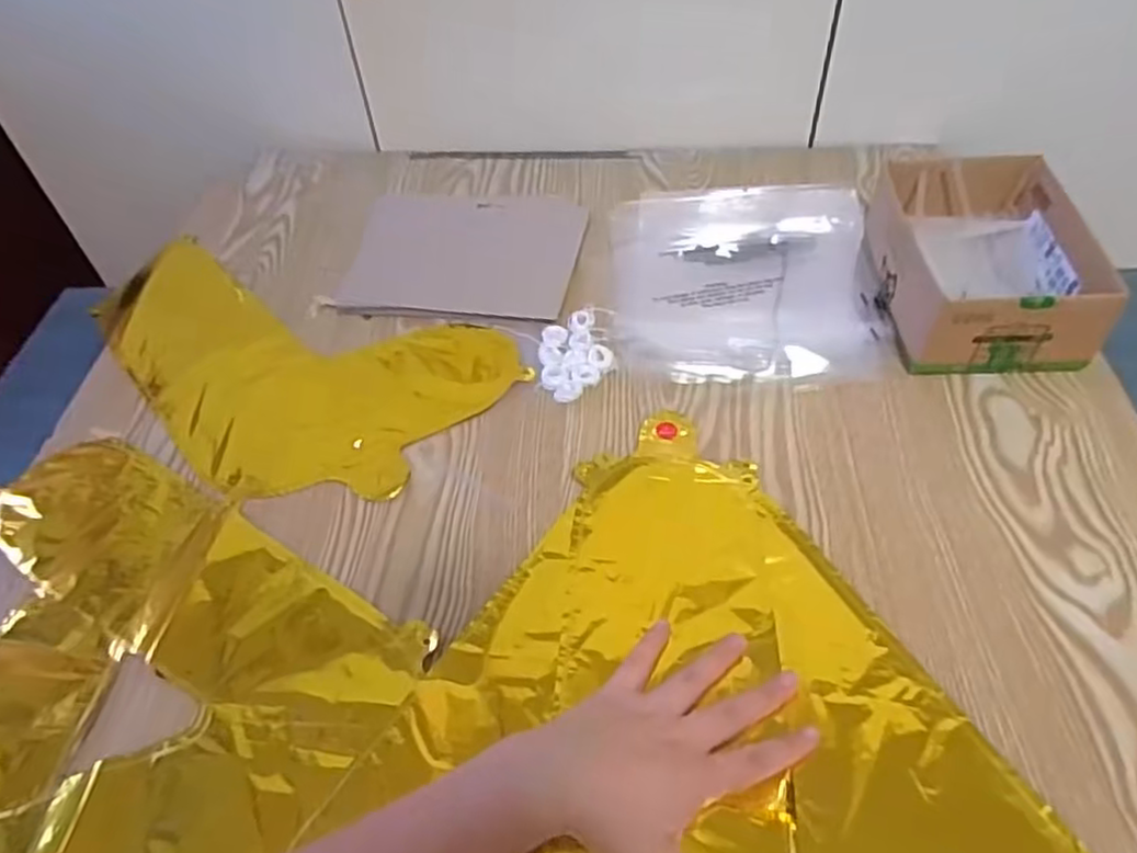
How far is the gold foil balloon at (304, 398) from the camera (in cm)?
62.5
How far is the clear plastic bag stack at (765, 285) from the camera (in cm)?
64.4
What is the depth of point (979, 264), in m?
0.535
